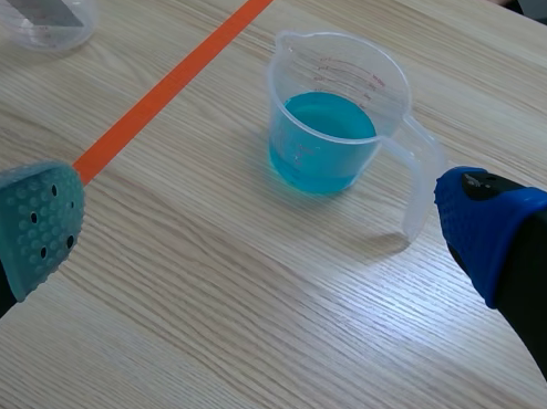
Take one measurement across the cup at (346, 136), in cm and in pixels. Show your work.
Actual span ≈ 10.7 cm
Edges: (320, 192), (386, 53)
Apparent span = sqrt((386 - 320)^2 + (192 - 53)^2) = 154 px
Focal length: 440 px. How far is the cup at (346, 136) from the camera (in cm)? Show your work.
Distance = focal length * actual span / apparent span = 440 * 10.7 / 154 = 30.6 cm
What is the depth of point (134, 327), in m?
0.26
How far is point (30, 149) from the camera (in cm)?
31.6
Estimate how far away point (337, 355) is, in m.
0.27
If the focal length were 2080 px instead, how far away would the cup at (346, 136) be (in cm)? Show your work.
Distance = focal length * actual span / apparent span = 2080 * 10.7 / 154 = 144.5 cm
